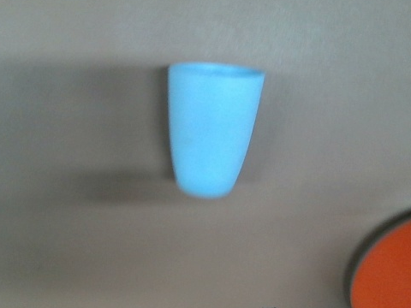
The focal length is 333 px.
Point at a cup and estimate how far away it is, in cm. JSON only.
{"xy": [212, 128], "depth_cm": 25.5}
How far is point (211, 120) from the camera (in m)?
0.252
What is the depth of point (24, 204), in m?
0.359
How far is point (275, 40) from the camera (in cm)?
29.6
